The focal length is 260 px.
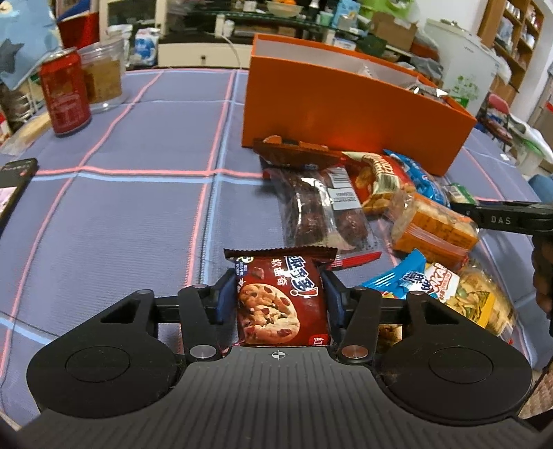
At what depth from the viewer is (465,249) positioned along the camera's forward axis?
0.18 m

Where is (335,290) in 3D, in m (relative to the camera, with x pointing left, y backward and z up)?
(-0.023, -0.110, -0.033)

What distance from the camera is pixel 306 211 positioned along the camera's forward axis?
0.19m

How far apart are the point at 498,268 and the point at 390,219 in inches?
7.01

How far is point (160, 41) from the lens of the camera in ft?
3.79

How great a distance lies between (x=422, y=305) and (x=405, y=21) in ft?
6.50

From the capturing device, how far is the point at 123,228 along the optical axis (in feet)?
0.58

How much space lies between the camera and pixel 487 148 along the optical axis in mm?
509

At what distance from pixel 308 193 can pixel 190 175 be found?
0.373 feet

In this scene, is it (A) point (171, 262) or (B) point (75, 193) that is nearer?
(A) point (171, 262)

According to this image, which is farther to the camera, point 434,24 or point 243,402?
point 434,24

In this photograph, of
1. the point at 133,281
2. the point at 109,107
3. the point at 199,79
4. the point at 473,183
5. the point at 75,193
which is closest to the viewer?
the point at 133,281

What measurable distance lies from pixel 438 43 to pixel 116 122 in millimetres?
2223

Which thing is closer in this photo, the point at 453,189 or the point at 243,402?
the point at 243,402

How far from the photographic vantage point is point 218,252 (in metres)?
0.18

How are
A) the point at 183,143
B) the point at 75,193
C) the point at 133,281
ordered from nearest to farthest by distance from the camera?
the point at 133,281
the point at 75,193
the point at 183,143

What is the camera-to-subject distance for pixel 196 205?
0.685ft

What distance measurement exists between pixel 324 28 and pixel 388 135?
4.803 ft

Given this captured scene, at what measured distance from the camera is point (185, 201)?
20.9cm

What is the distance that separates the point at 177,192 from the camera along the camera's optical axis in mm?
215

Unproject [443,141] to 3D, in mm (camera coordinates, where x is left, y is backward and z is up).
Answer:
(-206, -274, 96)

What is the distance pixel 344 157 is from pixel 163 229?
180mm

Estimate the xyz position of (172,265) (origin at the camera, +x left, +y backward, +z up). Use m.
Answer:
(0.077, -0.168, -0.035)
